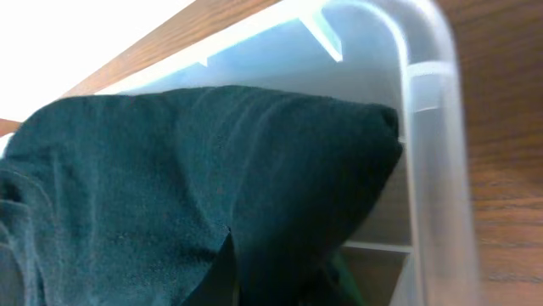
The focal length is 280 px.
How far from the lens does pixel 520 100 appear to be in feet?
0.49

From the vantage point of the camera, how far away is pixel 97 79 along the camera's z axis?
19.83 inches

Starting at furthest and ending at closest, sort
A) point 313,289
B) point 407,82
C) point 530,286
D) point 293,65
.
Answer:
point 293,65, point 407,82, point 530,286, point 313,289

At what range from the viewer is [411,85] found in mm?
183

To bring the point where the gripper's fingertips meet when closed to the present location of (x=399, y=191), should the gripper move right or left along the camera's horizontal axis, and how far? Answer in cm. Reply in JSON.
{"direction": "right", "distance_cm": 8.3}

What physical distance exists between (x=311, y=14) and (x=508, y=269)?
222 millimetres

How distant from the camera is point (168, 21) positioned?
0.38m

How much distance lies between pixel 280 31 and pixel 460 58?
0.15 m

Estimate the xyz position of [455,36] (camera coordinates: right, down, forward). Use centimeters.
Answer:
(11.7, -7.2, 17.2)

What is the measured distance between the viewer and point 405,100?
0.600ft

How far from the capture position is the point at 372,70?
200 millimetres

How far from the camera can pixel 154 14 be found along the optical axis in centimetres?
37.5

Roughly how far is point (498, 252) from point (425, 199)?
0.04 meters

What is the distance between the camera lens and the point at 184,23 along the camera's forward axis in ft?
1.18

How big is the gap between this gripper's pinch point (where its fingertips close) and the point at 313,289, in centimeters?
3.6

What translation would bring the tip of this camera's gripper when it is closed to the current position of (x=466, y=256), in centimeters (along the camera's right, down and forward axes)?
(11.1, 2.4, 5.8)

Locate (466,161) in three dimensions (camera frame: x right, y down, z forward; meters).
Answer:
(0.115, 0.005, 0.159)

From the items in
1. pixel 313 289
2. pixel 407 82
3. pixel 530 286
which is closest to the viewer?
pixel 313 289

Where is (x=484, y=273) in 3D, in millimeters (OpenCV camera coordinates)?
(116, 66, 148)

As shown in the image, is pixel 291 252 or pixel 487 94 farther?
pixel 487 94

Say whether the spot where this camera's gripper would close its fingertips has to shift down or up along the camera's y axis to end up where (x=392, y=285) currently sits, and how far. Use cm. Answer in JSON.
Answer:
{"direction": "down", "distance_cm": 4.8}

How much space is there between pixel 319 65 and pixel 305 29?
39 mm

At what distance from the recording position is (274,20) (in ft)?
0.86

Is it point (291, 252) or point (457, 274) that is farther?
point (457, 274)

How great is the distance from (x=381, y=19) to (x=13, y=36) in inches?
20.64

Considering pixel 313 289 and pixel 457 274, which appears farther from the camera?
pixel 457 274

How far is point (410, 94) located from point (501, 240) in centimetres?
9.7
